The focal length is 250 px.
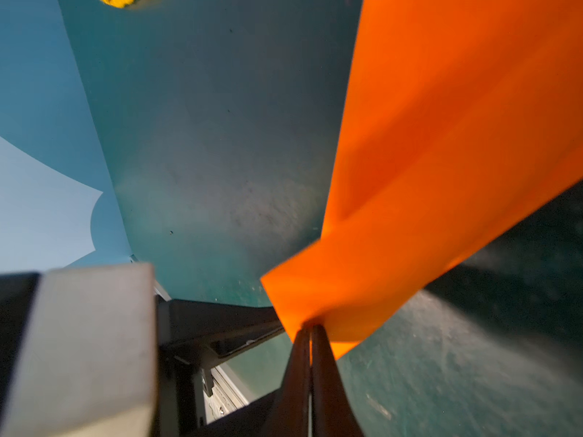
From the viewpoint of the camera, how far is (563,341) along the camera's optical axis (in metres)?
0.071

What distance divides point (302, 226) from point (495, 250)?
3.37 inches

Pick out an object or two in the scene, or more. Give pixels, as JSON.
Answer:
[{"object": "paper plane", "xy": [462, 132]}]

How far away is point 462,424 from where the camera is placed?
0.103 m

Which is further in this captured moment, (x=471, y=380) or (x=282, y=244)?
(x=282, y=244)

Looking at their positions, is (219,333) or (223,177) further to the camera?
(223,177)

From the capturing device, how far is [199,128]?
0.192 m

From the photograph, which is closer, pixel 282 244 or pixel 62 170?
pixel 282 244

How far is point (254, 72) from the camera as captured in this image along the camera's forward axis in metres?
0.130

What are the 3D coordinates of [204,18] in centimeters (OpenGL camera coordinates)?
(-5.3, 11.6, -14.8)

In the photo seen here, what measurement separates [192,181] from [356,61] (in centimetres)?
18.4

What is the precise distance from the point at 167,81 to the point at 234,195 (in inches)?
4.57

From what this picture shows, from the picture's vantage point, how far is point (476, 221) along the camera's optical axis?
0.235 ft

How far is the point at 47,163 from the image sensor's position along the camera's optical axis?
49.4cm

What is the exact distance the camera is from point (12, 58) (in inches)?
17.06

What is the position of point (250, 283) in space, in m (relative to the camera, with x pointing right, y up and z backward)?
(-0.032, -0.048, -0.203)

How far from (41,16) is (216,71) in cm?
54.4

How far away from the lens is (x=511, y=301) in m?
0.077
